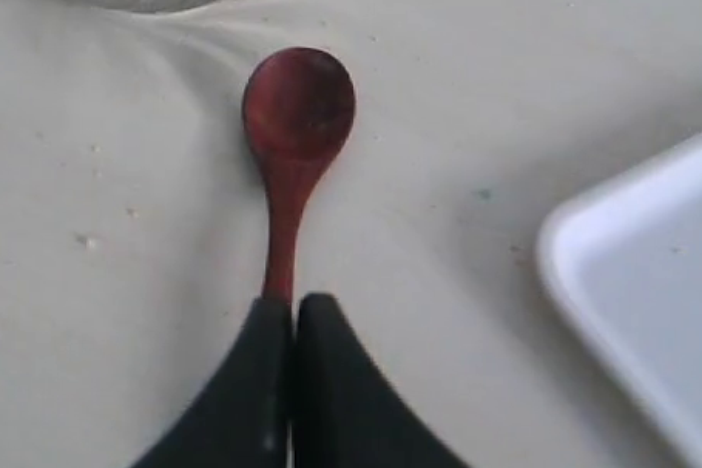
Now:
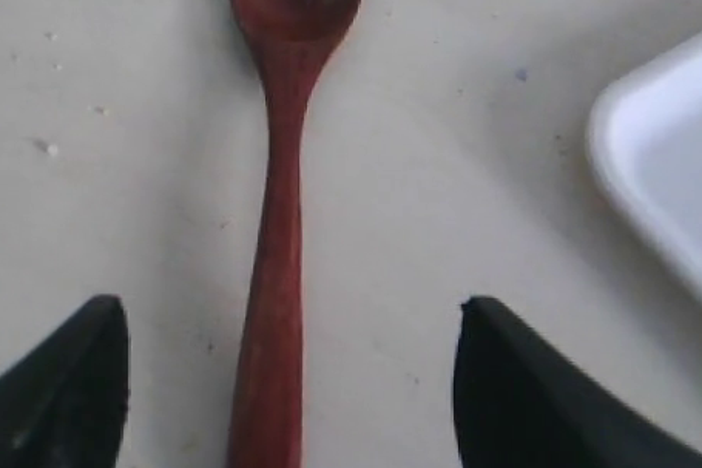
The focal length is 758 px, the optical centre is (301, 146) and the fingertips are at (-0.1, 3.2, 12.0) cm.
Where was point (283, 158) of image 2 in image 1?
[280, 257]
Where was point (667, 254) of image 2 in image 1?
[599, 352]
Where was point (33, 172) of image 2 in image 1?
[75, 261]
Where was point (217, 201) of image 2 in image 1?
[223, 292]
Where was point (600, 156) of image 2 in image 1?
[547, 266]
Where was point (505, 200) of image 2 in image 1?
[466, 300]
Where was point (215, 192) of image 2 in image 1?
[222, 284]
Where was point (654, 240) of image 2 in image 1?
[589, 339]
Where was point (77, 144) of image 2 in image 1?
[111, 239]
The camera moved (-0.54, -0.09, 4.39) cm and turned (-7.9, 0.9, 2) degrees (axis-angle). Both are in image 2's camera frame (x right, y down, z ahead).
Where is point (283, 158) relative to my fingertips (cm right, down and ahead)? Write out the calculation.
In image 1: (280, 257)
Lens distortion: small
Without the rotation = (280, 257) rotated by (7.9, -0.9, -2) degrees = (270, 153)
Parallax in x = 270 − 283 = -13 px
Pixels from centre = 270 − 301 = -31 px
Depth = (focal length × move right − pixels from centre × move ahead) / parallax = (758 × (-0.54) − (-31) × 4.39) / (-13) = (-409.32 − (-136.09)) / (-13) = -273.23 / (-13) = 21.0 cm
Right of the camera = (x − centre x) × depth / focal length = (283 − 301) × 21.0 / 758 = -0.5 cm
Down from the camera = (y − centre y) × depth / focal length = (158 − 146) × 21.0 / 758 = 0.3 cm
Offset = (right, down, depth) − fingertips = (-0.5, 0.3, 21.0) − (-0.1, 3.2, 12.0) = (-0.4, -2.9, 9.0) cm
Between the fingers? no
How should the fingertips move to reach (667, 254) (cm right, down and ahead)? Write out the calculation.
In image 1: (599, 352)
Lens distortion: small
Without the rotation = (599, 352) rotated by (7.9, -0.9, -2) degrees = (583, 232)
Parallax in x = 583 − 667 = -84 px
Pixels from centre = 583 − 301 = 282 px
Depth = (focal length × move right − pixels from centre × move ahead) / parallax = (758 × (-0.54) − 282 × 4.39) / (-84) = (-409.32 − 1237.98) / (-84) = -1647.3 / (-84) = 19.6 cm
Right of the camera = (x − centre x) × depth / focal length = (667 − 301) × 19.6 / 758 = 9.5 cm
Down from the camera = (y − centre y) × depth / focal length = (254 − 146) × 19.6 / 758 = 2.8 cm
Offset = (right, down, depth) − fingertips = (9.5, 2.8, 19.6) − (-0.1, 3.2, 12.0) = (9.6, -0.4, 7.6) cm
Between the fingers? no
